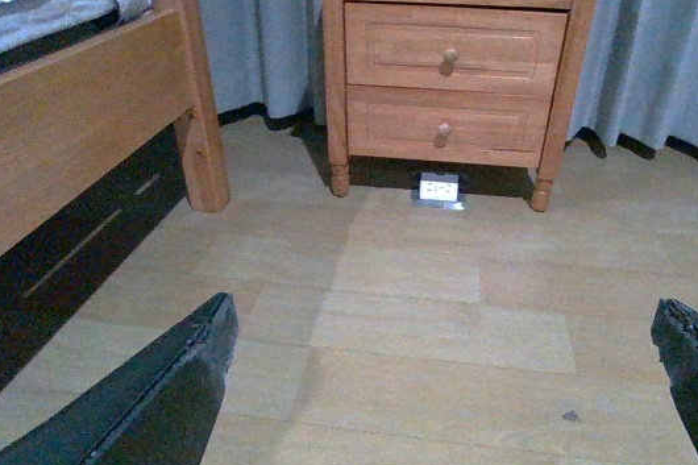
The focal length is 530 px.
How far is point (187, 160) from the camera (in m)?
0.99
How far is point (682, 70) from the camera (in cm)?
116.6
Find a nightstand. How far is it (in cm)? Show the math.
Position in the image: (456, 33)
Endpoints: (325, 54), (579, 72)
Size in the image = √((579 − 325)² + (72 − 54)²) = 255 px
Real size ≈ 44.2 cm
Depth = focal length × real size ÷ size in the image = 530 × 44.2 ÷ 255 = 91.9 cm
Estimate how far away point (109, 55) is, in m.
0.68
